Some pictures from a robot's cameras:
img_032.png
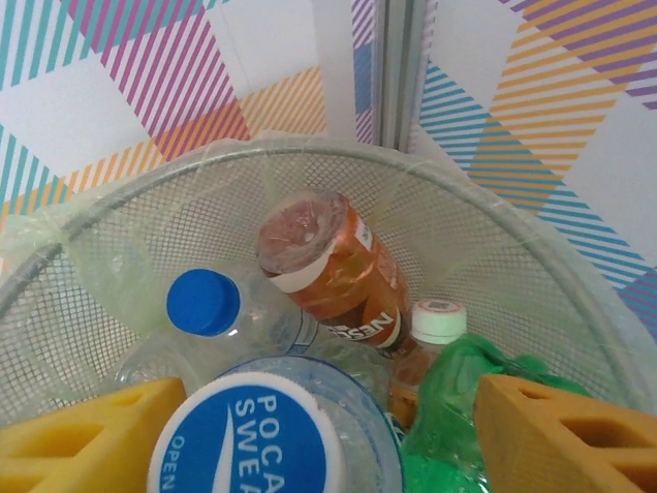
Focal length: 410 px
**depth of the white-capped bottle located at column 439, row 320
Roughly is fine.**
I'd say 8 inches.

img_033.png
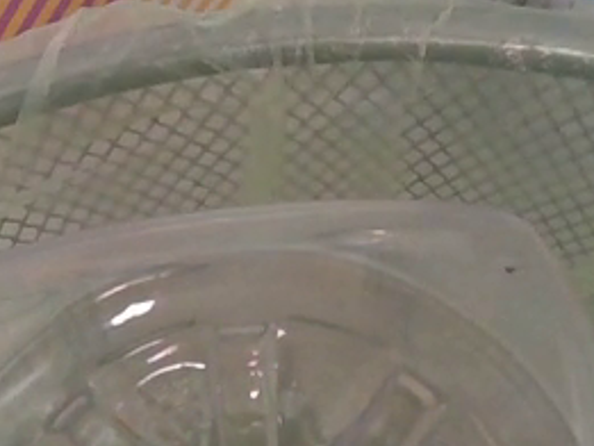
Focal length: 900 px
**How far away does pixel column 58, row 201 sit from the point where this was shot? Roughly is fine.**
It's 5 inches away.

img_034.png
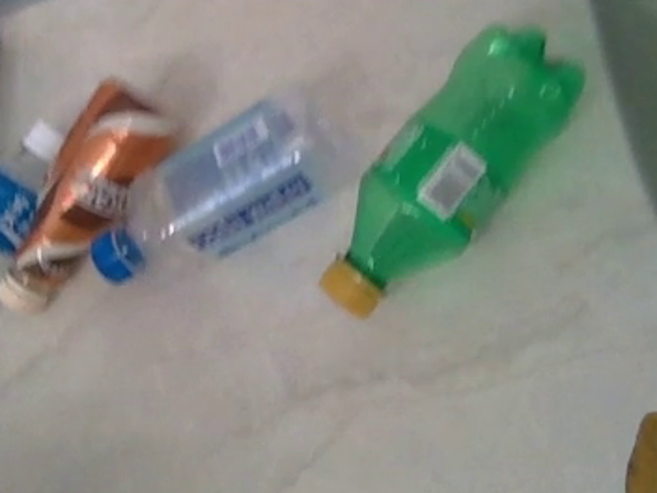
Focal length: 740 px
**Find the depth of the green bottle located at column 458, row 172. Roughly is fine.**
I'd say 13 inches.

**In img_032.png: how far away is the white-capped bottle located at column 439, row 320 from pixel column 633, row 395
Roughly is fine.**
My estimate is 4 inches.

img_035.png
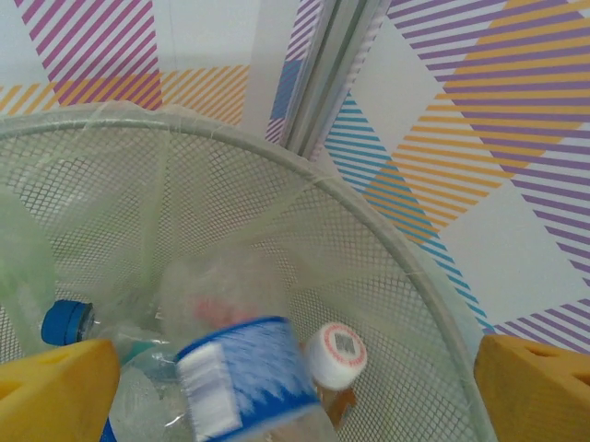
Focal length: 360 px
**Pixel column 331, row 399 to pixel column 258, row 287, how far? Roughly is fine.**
It comes to 3 inches.

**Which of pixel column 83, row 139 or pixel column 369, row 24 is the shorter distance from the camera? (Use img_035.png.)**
Pixel column 83, row 139 is the nearer one.

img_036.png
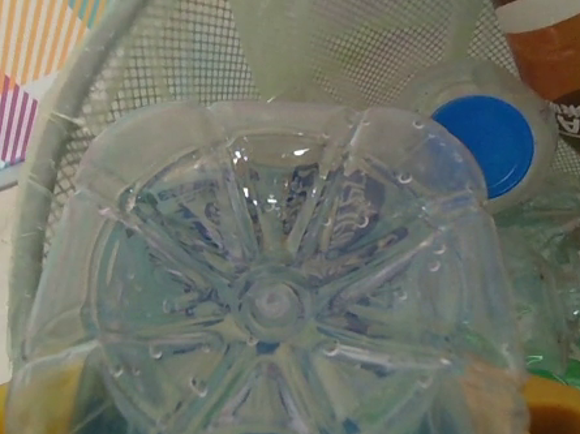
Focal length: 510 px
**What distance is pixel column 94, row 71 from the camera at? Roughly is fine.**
About 6 inches.

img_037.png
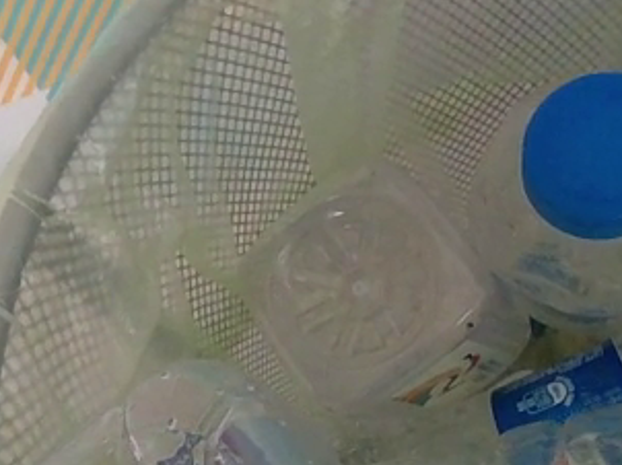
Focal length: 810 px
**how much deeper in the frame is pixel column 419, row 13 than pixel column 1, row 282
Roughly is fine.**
About 3 inches.

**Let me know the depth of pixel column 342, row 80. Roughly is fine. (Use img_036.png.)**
Its depth is about 10 inches.

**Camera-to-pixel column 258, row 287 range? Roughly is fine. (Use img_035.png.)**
The depth is 10 inches.

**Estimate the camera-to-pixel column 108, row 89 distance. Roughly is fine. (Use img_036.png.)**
6 inches from the camera.

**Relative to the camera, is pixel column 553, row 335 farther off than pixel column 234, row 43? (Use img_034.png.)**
No

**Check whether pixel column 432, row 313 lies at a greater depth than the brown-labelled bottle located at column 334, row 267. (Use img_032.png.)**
Yes

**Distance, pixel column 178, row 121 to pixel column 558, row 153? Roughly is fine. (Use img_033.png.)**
I get 2 inches.

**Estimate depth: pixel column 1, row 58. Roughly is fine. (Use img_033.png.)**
Approximately 4 inches.

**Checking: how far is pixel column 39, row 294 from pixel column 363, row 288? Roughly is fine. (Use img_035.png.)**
It comes to 8 inches.

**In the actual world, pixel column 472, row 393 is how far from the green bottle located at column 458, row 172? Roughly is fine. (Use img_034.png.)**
approx 4 inches

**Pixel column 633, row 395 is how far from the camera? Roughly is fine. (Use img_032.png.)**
Pixel column 633, row 395 sits about 5 inches away.

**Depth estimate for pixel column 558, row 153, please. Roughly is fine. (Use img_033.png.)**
5 inches.

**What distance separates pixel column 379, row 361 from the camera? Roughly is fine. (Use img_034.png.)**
Its depth is about 15 inches.

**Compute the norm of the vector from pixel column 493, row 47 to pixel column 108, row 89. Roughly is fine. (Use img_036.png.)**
The distance is about 7 inches.

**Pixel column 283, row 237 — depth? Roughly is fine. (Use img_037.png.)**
About 9 inches from the camera.

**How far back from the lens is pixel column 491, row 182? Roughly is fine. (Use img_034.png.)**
Somewhere near 14 inches.

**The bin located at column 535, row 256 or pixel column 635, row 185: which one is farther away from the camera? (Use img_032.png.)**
Pixel column 635, row 185.

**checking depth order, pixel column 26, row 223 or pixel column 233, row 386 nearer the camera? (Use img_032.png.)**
Pixel column 233, row 386 is nearer.

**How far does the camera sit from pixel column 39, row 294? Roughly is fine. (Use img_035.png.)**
It's 9 inches away.

